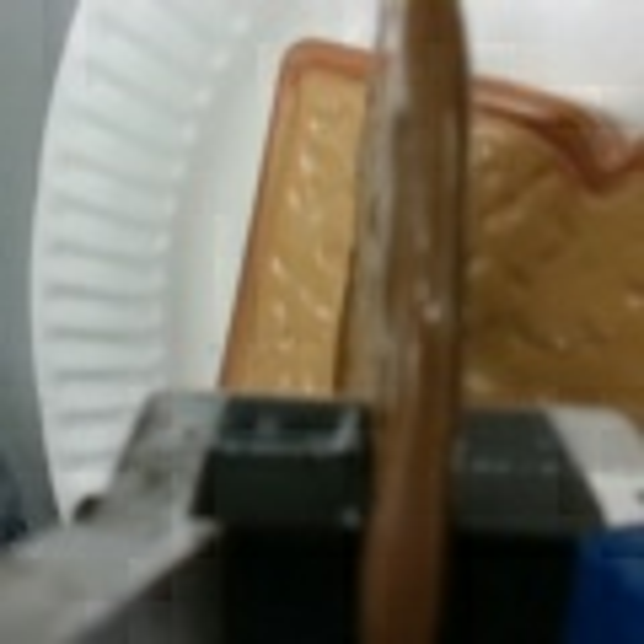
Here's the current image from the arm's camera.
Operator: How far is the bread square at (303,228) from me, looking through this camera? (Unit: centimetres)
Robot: 13.0
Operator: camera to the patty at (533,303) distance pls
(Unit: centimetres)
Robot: 11.1
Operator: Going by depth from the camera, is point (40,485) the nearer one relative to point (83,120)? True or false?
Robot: False
